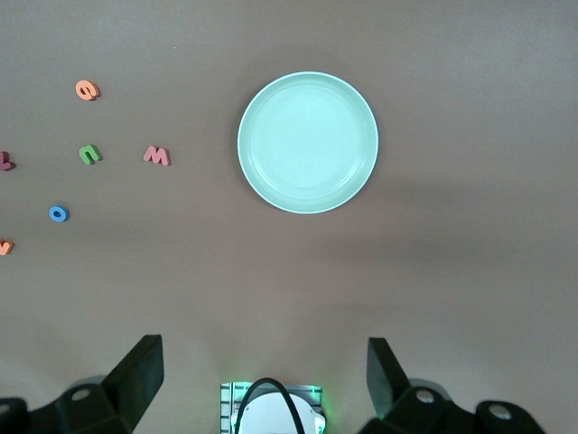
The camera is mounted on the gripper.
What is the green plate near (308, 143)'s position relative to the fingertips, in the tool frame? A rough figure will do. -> right: 4 cm, then up: 13 cm, then forward: 36 cm
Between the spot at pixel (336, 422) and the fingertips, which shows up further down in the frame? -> the spot at pixel (336, 422)
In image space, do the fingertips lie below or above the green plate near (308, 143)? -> below
